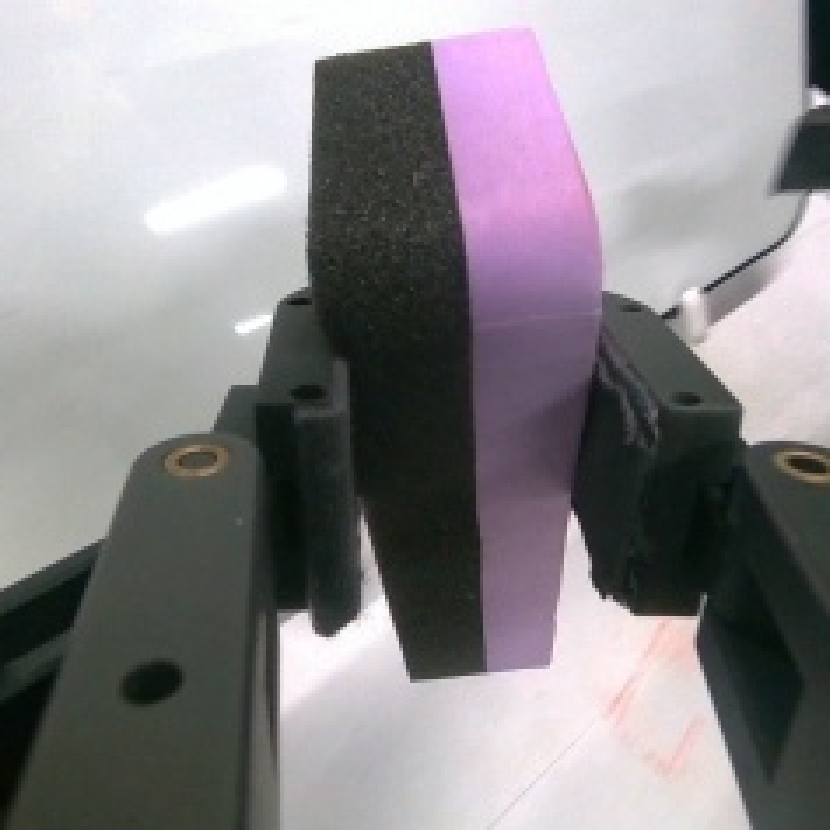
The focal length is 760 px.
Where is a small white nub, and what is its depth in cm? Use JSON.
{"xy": [691, 306], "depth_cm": 29.6}
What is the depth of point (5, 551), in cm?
15.8
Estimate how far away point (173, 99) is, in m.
0.162
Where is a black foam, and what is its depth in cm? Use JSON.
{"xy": [386, 250], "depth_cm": 8.5}
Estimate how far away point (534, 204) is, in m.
0.086
